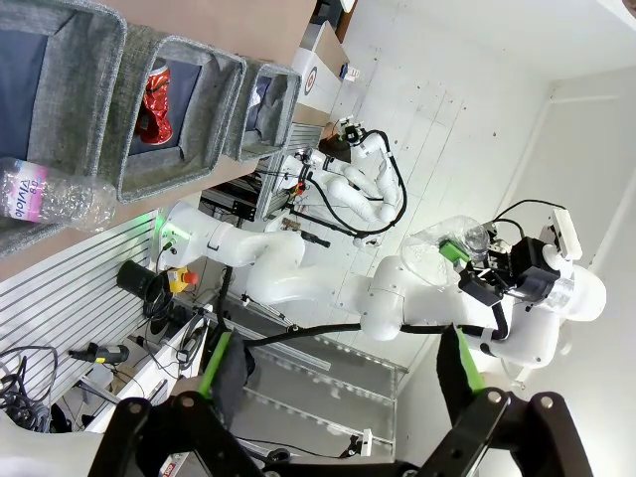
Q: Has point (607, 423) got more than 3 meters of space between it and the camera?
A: Nope
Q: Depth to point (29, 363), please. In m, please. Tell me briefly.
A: Roughly 0.54 meters from the viewpoint.
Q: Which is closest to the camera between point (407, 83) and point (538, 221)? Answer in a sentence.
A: Point (538, 221) is closest.
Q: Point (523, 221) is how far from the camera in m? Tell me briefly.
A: 2.88 meters or so.
